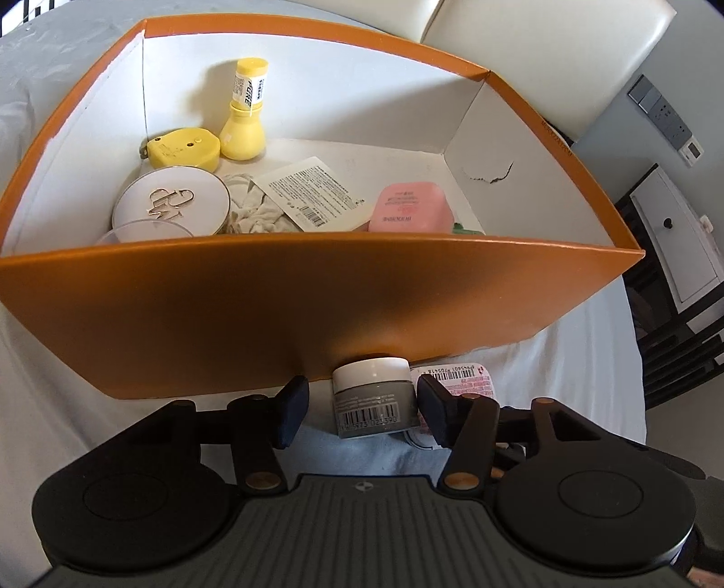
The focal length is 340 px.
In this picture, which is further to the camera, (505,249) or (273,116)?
(273,116)

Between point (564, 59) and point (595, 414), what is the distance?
2.456 ft

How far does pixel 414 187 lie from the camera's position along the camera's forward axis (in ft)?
0.63

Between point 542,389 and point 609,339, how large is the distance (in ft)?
0.51

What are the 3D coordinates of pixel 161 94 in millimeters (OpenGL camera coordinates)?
(-153, 157, -185)

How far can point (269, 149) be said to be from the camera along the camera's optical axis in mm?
254

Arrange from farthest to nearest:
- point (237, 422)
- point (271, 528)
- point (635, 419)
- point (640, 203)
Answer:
point (640, 203), point (635, 419), point (237, 422), point (271, 528)

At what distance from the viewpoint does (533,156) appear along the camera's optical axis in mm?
222

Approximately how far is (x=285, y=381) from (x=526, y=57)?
82.0 centimetres

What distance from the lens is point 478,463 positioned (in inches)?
2.63

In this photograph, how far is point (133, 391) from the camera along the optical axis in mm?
129

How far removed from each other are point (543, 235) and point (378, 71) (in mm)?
184

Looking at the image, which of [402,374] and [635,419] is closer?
[402,374]

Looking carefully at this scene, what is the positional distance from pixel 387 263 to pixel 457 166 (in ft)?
0.89

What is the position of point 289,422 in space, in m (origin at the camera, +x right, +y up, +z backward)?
(-0.024, -0.039, -0.105)

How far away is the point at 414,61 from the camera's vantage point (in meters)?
0.22

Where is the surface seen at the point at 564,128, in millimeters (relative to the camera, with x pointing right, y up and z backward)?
(503, 440, -659)

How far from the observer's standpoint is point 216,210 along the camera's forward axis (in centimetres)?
17.5

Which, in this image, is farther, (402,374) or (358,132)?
(358,132)

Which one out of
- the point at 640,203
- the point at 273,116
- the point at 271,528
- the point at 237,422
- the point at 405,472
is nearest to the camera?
the point at 271,528

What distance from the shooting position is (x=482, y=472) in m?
0.06

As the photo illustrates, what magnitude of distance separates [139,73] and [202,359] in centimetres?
21.2

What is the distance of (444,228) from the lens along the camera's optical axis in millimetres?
189
